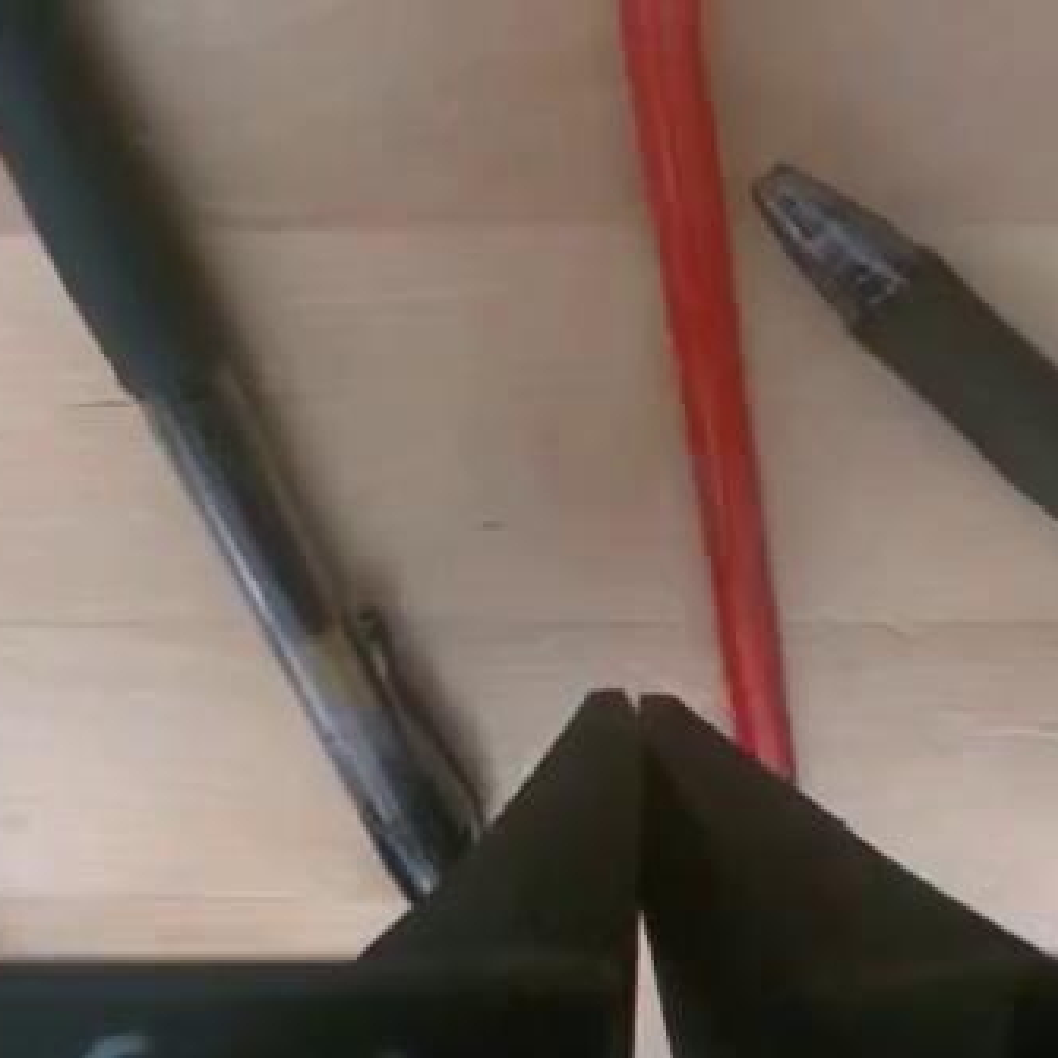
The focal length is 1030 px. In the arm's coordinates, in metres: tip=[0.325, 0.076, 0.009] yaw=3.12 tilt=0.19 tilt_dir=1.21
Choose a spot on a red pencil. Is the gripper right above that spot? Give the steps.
Red pencil: pixel (737, 554)
Going straight down, the gripper lands at: (654, 638)
Gap right in the image ≈ 0.009 m
Gap up in the image ≈ 0.013 m
Image right, in the arm's axes = (cos(yaw), sin(yaw)) = (cos(3.12), sin(3.12)) = (-1.000, 0.022)
Image up, in the arm's axes = (-sin(yaw), cos(yaw)) = (-0.022, -1.000)
Move = gap right · image right + gap up · image up = 0.009 · (-1.000, 0.022) + 0.013 · (-0.022, -1.000) = (-0.009, -0.013) m
New position = tip + move = (0.325, 0.076) + (-0.009, -0.013) = (0.316, 0.063) m
Length of the move = √((-0.009)² + (-0.013)²) = 0.016 m
Lined up (within 0.02 m)? 0.016 < 0.02, so yes
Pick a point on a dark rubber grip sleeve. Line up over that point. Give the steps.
Dark rubber grip sleeve: pixel (933, 333)
Going straight down, the gripper lands at: (654, 638)
Gap right in the image ≈ 0.024 m
Gap up in the image ≈ 0.040 m
Image right, in the arm's axes = (cos(yaw), sin(yaw)) = (cos(3.12), sin(3.12)) = (-1.000, 0.022)
Image up, in the arm's axes = (-sin(yaw), cos(yaw)) = (-0.022, -1.000)
Move = gap right · image right + gap up · image up = 0.024 · (-1.000, 0.022) + 0.040 · (-0.022, -1.000) = (-0.025, -0.039) m
New position = tip + move = (0.325, 0.076) + (-0.025, -0.039) = (0.300, 0.037) m
Length of the move = √((-0.025)² + (-0.039)²) = 0.046 m
Lined up to begin with (within 0.02 m)? 0.046 ≥ 0.02, so no
